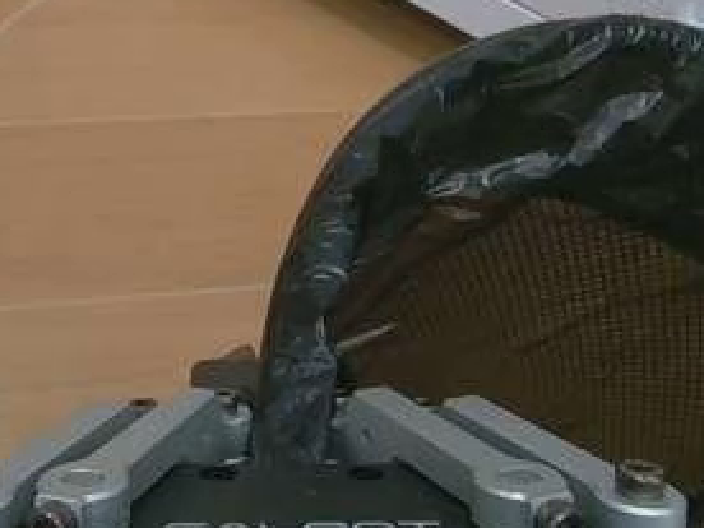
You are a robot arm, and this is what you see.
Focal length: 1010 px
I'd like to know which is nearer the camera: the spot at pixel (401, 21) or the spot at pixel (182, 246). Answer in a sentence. For the spot at pixel (401, 21) versus the spot at pixel (182, 246), closer to the camera is the spot at pixel (182, 246).
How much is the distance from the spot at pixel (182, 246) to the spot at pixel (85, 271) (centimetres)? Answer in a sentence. Taking depth into account, the spot at pixel (182, 246) and the spot at pixel (85, 271) are 6.3 centimeters apart.
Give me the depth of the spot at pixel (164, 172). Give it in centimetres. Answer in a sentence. The spot at pixel (164, 172) lies at roughly 65.4 centimeters from the camera.
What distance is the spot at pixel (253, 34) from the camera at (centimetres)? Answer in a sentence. Looking through the camera, the spot at pixel (253, 34) is about 74.5 centimeters away.
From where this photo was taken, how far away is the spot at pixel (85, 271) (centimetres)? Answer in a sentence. The spot at pixel (85, 271) lies at roughly 59.8 centimeters from the camera.
